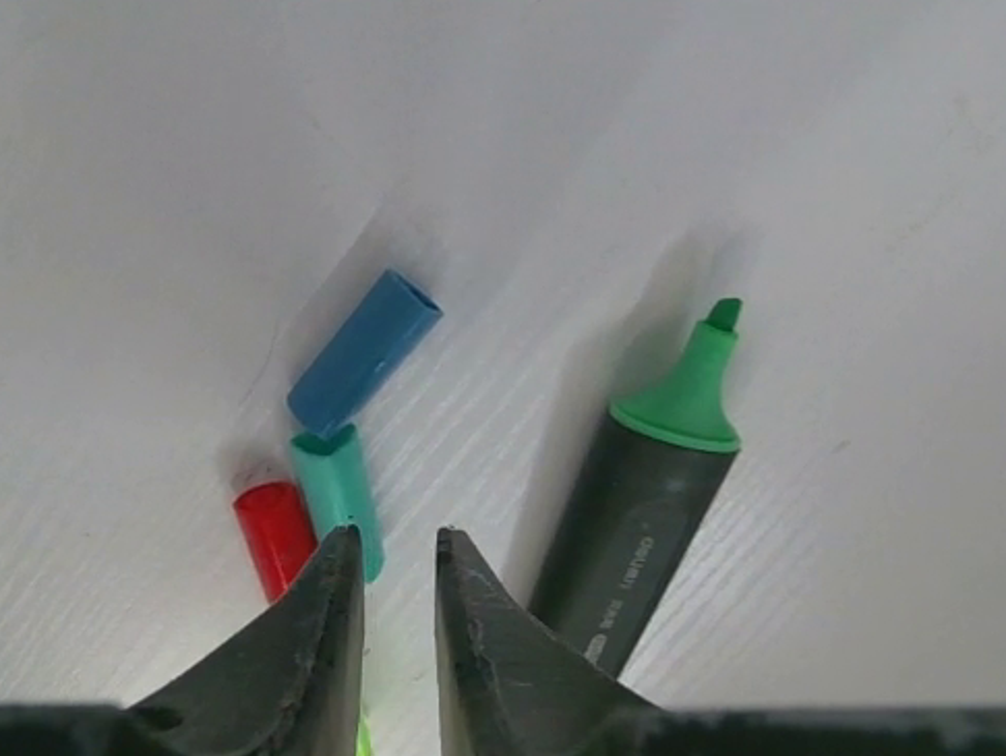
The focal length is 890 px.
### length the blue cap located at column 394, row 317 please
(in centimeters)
3.2 centimeters

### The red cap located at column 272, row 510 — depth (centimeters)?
16.6 centimeters

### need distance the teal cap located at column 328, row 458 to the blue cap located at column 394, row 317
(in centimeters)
2.8 centimeters

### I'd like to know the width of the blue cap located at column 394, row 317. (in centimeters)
1.2 centimeters

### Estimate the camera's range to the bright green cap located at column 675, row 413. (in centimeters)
16.4 centimeters

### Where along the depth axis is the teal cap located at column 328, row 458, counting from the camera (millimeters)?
159 millimeters

